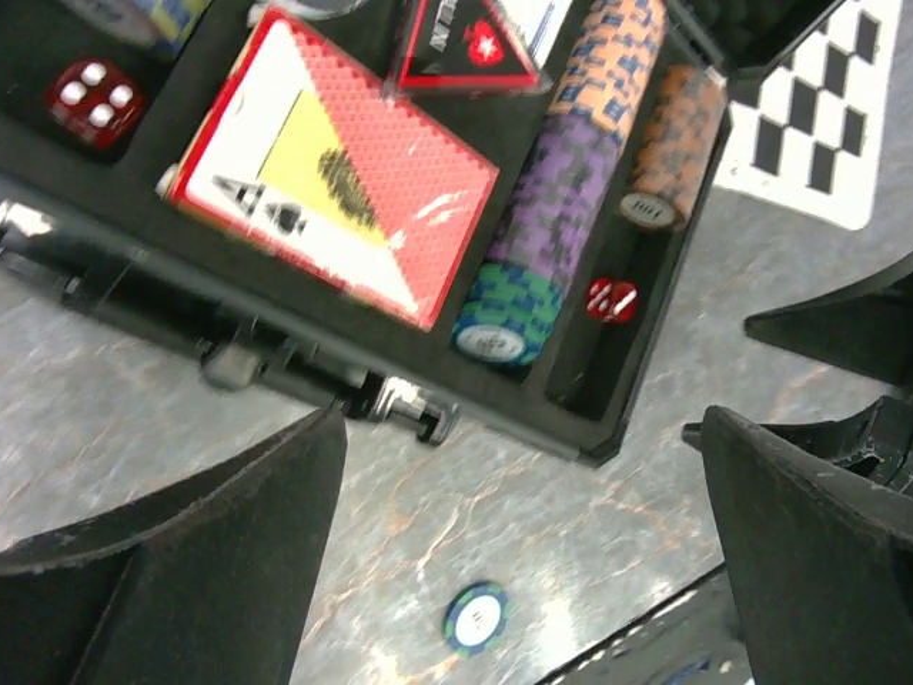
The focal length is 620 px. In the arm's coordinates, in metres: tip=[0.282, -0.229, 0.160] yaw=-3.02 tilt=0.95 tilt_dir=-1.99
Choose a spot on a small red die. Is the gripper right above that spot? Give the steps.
Small red die: at (94, 99)
Where the gripper would land: (385, 377)
Gap right in the picture ≈ -0.079 m
Gap up in the picture ≈ 0.083 m
Picture right, in the arm's axes = (cos(yaw), sin(yaw)) = (cos(-3.02), sin(-3.02)) = (-0.993, -0.121)
Picture up, in the arm's axes = (-sin(yaw), cos(yaw)) = (0.121, -0.993)
Move = gap right × picture right + gap up × picture up = -0.079 × (-0.993, -0.121) + 0.083 × (0.121, -0.993) = (0.088, -0.073) m
New position = tip + move = (0.282, -0.229) + (0.088, -0.073) = (0.370, -0.302) m
Length of the move = √(0.088² + (-0.073)²) = 0.114 m
Lined up (within 0.02 m)? 0.114 ≥ 0.02, so no
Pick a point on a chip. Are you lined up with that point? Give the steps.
Chip: at (477, 617)
Where the gripper would land: (385, 377)
Gap right in the picture ≈ 0.077 m
Gap up in the picture ≈ -0.148 m
Picture right, in the arm's axes = (cos(yaw), sin(yaw)) = (cos(-3.02), sin(-3.02)) = (-0.993, -0.121)
Picture up, in the arm's axes = (-sin(yaw), cos(yaw)) = (0.121, -0.993)
Move = gap right × picture right + gap up × picture up = 0.077 × (-0.993, -0.121) + (-0.148) × (0.121, -0.993) = (-0.094, 0.138) m
New position = tip + move = (0.282, -0.229) + (-0.094, 0.138) = (0.188, -0.091) m
Length of the move = √((-0.094)² + 0.138²) = 0.167 m
Lined up (within 0.02 m)? 0.167 ≥ 0.02, so no
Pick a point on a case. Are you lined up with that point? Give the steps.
Case: at (140, 267)
Where the gripper would land: (385, 377)
Gap right in the picture ≈ -0.071 m
Gap up in the picture ≈ 0.038 m
Picture right, in the arm's axes = (cos(yaw), sin(yaw)) = (cos(-3.02), sin(-3.02)) = (-0.993, -0.121)
Picture up, in the arm's axes = (-sin(yaw), cos(yaw)) = (0.121, -0.993)
Move = gap right × picture right + gap up × picture up = -0.071 × (-0.993, -0.121) + 0.038 × (0.121, -0.993) = (0.075, -0.029) m
New position = tip + move = (0.282, -0.229) + (0.075, -0.029) = (0.357, -0.258) m
Length of the move = √(0.075² + (-0.029)²) = 0.080 m
Lined up (within 0.02 m)? 0.080 ≥ 0.02, so no
